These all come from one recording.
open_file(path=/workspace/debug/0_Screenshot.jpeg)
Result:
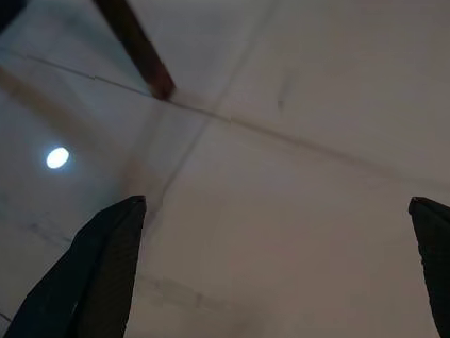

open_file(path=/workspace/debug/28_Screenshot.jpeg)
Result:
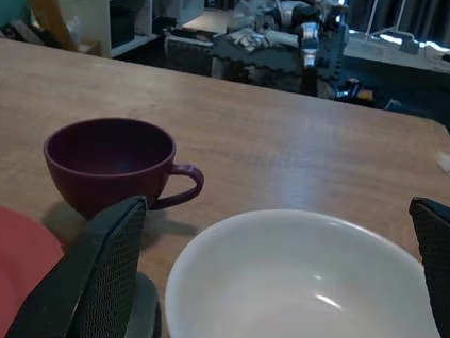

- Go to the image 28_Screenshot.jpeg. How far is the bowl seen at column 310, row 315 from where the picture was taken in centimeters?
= 26.4
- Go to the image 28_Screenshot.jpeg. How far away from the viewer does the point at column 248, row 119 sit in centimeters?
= 54.5
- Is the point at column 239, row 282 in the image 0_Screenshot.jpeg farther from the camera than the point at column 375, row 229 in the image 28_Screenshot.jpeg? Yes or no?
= Yes
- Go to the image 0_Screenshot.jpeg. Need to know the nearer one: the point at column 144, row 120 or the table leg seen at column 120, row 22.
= table leg seen at column 120, row 22
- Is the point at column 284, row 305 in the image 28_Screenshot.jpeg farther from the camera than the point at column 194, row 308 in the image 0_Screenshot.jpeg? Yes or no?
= No
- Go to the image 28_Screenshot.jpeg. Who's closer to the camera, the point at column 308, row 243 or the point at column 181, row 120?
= point at column 308, row 243
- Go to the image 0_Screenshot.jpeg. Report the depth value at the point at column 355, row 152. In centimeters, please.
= 84.1
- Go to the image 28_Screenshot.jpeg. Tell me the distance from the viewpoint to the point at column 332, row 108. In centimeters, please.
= 61.1
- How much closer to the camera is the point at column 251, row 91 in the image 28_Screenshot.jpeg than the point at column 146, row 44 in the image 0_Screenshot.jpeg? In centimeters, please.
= 25.7
